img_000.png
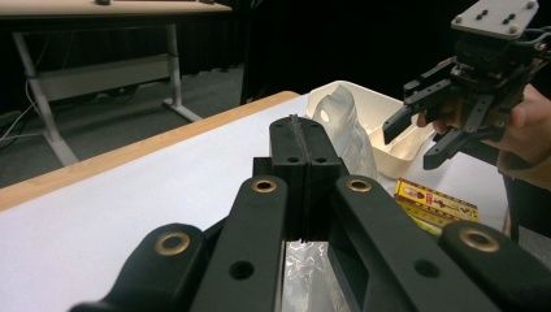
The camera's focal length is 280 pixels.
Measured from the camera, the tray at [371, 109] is 60.1 centimetres away.
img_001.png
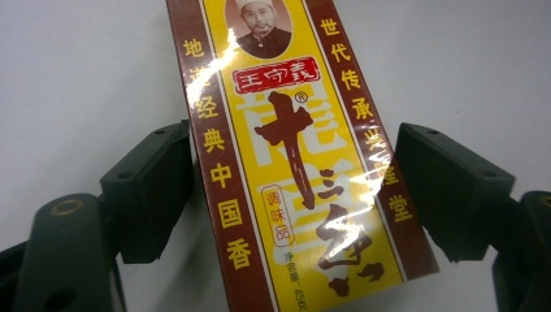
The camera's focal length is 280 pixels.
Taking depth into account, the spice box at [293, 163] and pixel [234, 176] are 1.7 centimetres apart.
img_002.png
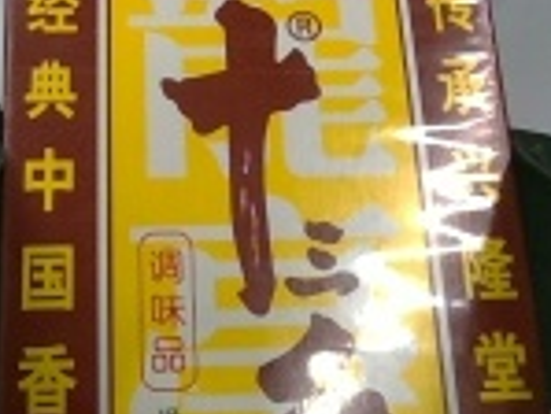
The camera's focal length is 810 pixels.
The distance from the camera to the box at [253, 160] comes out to 8.3 centimetres.
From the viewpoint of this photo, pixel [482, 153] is 8.7 centimetres away.
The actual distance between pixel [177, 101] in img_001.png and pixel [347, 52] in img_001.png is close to 6.6 centimetres.
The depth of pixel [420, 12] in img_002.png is 9.2 centimetres.
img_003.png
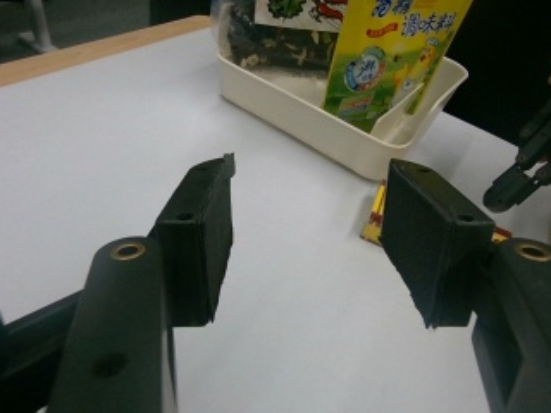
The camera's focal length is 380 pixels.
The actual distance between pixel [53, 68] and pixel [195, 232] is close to 43.1 centimetres.
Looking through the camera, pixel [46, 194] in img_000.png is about 39.4 centimetres away.
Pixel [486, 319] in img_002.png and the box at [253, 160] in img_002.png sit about 2.8 centimetres from each other.
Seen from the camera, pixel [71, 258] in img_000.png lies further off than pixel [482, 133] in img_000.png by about 6.2 centimetres.
